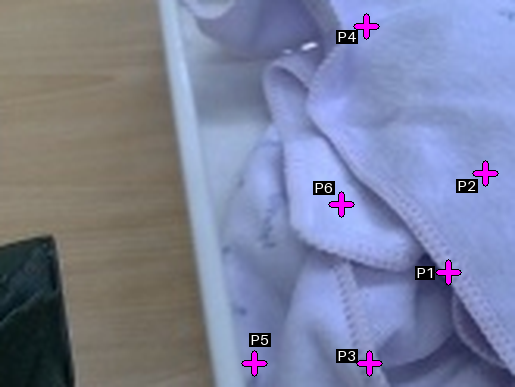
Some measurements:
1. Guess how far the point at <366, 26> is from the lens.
Looks like 10.6 inches.
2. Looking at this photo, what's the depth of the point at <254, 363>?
8.3 inches or so.
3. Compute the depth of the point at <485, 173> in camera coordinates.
8.0 inches.
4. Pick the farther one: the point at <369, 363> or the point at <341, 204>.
The farther one is the point at <341, 204>.
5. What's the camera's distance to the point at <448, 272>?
The depth is 7.6 inches.
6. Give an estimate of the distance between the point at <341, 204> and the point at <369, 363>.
Roughly 2.2 inches.
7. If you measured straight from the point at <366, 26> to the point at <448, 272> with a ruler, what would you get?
Around 4.7 inches, point to point.
